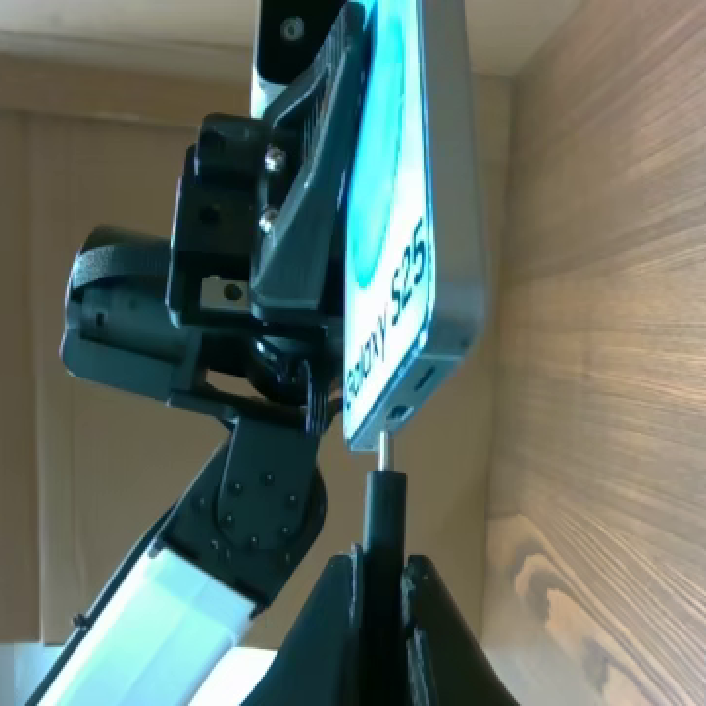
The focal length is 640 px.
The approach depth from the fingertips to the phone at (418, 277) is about 0.008 metres.
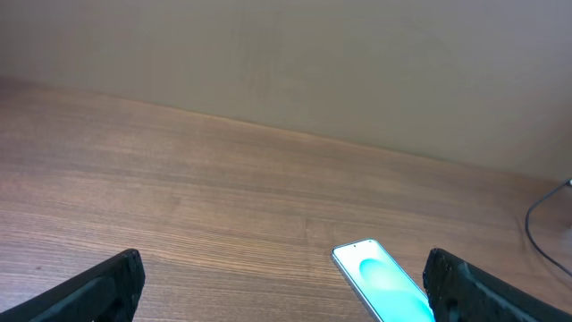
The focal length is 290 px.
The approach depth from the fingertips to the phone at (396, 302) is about 0.129 metres.
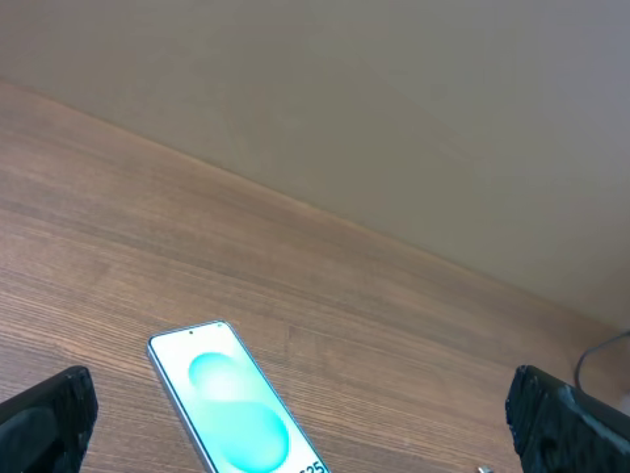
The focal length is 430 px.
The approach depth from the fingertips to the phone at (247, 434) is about 0.118 metres.
